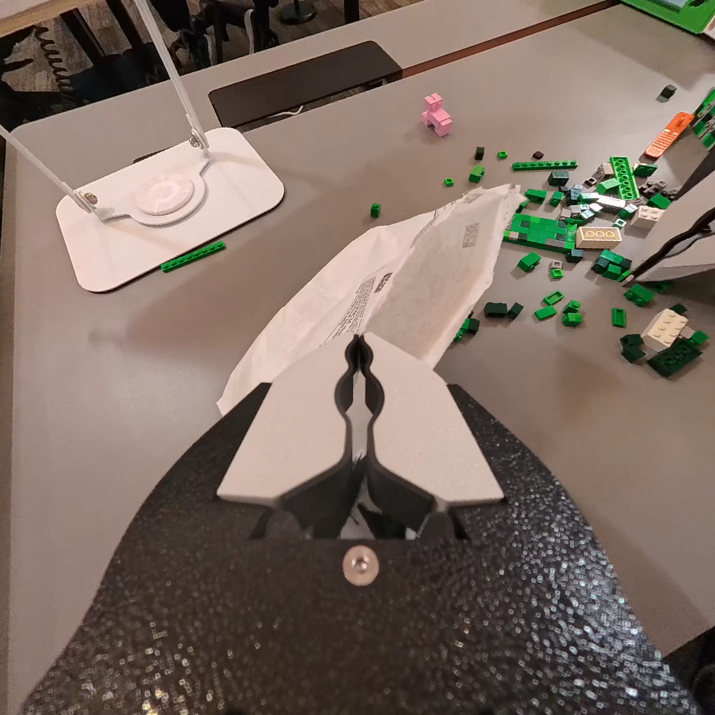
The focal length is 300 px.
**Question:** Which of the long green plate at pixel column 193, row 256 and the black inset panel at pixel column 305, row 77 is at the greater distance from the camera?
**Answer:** The black inset panel lies farther out.

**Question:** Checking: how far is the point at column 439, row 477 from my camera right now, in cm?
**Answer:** Estimated at 6.8 cm.

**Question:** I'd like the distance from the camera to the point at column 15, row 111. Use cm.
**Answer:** Around 141.0 cm.

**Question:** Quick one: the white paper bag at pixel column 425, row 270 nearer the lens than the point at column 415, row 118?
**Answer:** yep

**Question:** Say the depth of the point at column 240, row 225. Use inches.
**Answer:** Roughly 12.4 in from the viewpoint.

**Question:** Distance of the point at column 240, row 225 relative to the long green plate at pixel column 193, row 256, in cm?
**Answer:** Straight line: 5.8 cm.

